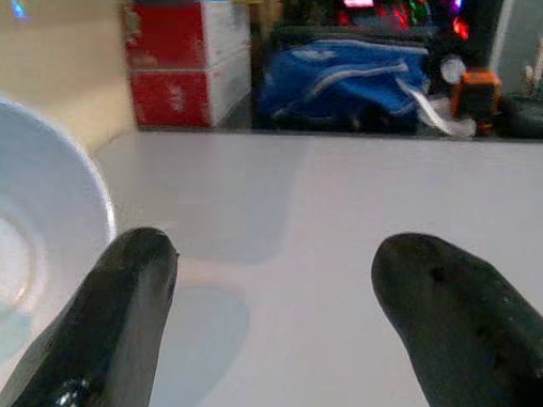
<question>Depth-wise, the surface at (x=136, y=288) or the surface at (x=238, y=285): which comes first?</question>
<answer>The surface at (x=136, y=288).</answer>
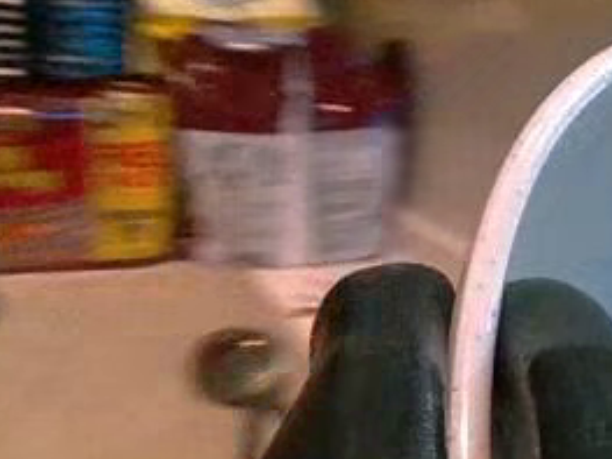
<question>Depth-wise, the surface at (x=26, y=122) or the surface at (x=403, y=343): which comes first?</question>
<answer>The surface at (x=403, y=343).</answer>
